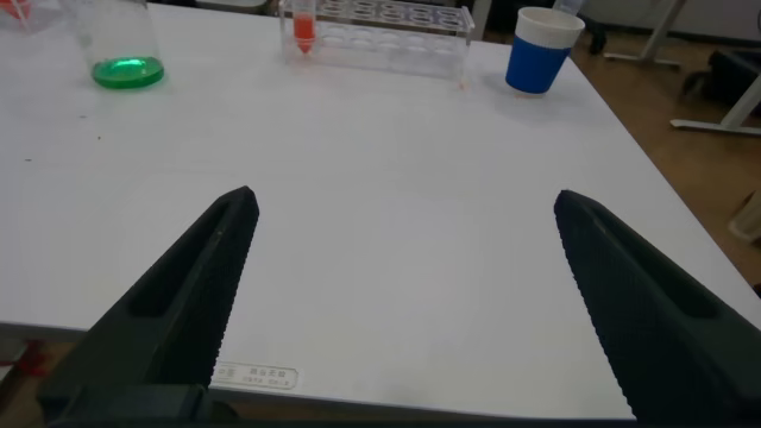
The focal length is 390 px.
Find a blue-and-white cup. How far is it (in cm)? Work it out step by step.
Position in the image: (548, 29)
Endpoints: (513, 45), (566, 56)
Span in pixels = √((566 - 513)² + (56 - 45)²) = 54 px
Physical span ≈ 6.5 cm
Distance = focal length · physical span / span in pixels = 390 · 6.5 / 54 = 46.9 cm
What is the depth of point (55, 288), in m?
0.24
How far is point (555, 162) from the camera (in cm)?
39.8
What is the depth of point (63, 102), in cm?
39.0
